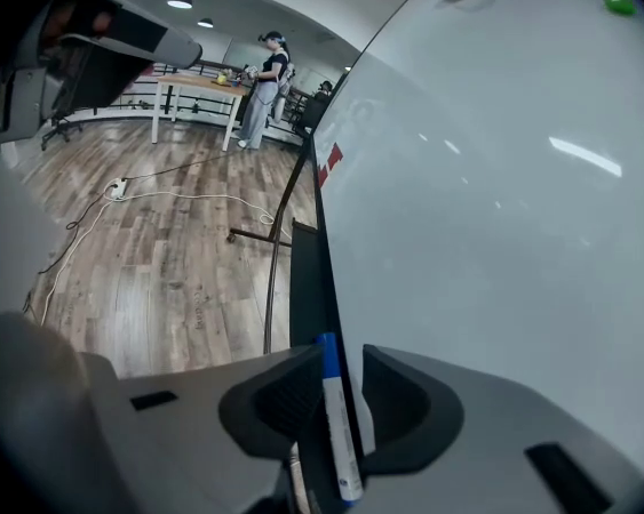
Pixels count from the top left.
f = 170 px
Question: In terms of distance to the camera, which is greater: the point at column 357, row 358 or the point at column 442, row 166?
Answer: The point at column 357, row 358.

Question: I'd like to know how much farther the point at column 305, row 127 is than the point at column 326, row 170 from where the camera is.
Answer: About 2.509 metres.

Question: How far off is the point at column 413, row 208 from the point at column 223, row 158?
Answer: About 2.528 metres.

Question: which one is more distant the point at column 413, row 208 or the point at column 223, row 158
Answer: The point at column 223, row 158.

